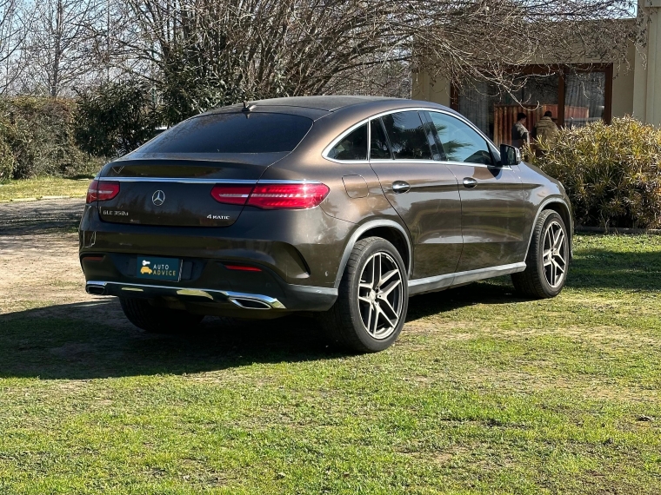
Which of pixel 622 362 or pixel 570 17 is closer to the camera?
pixel 622 362

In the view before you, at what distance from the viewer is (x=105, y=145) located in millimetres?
13891

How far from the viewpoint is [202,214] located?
5.79 m

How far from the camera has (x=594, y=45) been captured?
17000 millimetres

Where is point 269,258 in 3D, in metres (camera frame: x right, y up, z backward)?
(-0.36, -0.06, -5.68)

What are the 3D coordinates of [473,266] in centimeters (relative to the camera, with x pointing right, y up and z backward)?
(109, -14, -739)

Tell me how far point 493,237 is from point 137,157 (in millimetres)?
2850

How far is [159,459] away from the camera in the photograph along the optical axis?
412cm

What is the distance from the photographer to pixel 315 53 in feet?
44.2

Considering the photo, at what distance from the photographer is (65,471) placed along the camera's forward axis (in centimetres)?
400

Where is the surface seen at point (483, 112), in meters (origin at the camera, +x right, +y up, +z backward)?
(3.17, 2.81, -20.22)

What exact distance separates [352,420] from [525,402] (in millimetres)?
945

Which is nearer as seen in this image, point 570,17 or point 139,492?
point 139,492

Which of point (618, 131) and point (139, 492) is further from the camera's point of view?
point (618, 131)

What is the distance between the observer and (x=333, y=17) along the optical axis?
12.9 meters

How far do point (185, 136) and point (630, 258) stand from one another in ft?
19.7

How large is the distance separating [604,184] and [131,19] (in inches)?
264

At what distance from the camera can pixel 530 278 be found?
8141mm

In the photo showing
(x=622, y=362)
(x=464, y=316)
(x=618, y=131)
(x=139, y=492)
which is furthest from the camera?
(x=618, y=131)

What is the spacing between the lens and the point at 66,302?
27.2 ft

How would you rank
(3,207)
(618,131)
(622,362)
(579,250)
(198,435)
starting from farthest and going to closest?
(3,207)
(618,131)
(579,250)
(622,362)
(198,435)

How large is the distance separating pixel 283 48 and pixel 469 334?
24.2ft

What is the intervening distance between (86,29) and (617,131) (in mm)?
7456
